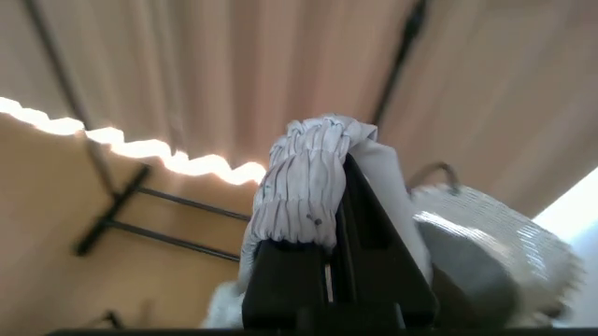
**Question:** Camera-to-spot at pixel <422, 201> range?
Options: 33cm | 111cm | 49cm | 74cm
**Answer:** 74cm

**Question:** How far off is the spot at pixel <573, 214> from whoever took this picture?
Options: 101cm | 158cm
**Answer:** 101cm

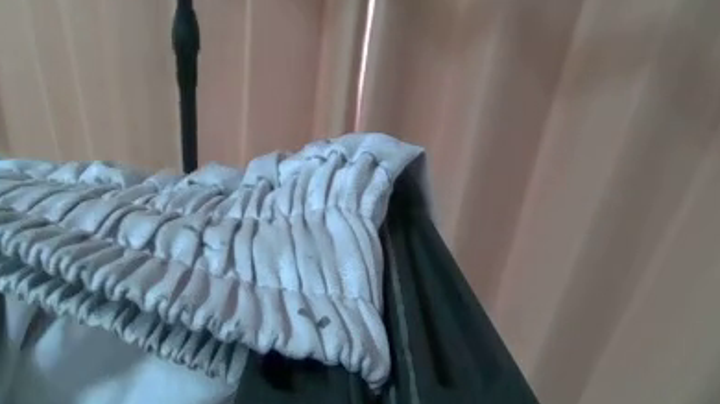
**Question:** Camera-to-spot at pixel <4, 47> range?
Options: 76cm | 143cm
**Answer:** 143cm

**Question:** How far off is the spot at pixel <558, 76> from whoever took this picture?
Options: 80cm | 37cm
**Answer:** 80cm

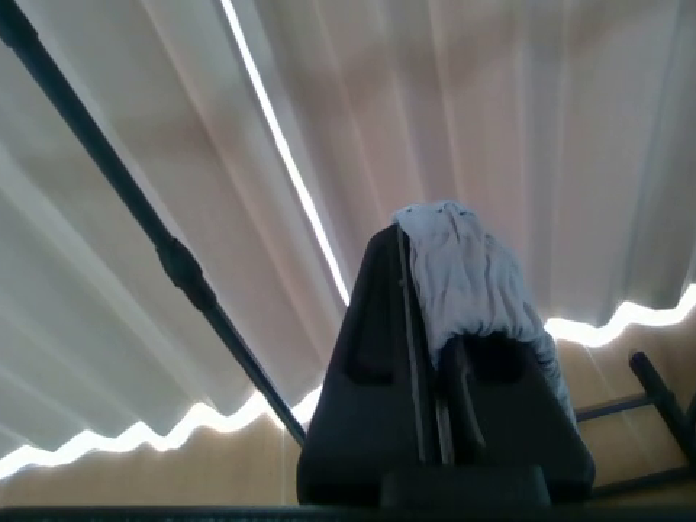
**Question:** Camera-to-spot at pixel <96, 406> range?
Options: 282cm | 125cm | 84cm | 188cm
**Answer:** 125cm

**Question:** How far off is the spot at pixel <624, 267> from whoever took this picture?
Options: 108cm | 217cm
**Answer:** 108cm

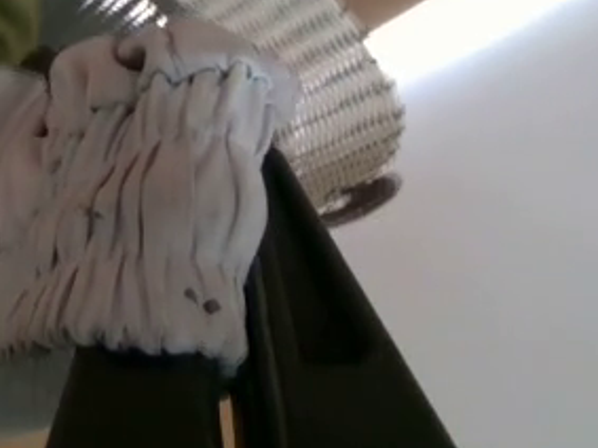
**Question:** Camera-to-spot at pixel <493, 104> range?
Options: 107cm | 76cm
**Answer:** 107cm

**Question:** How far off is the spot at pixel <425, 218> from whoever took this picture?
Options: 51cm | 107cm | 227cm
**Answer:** 107cm

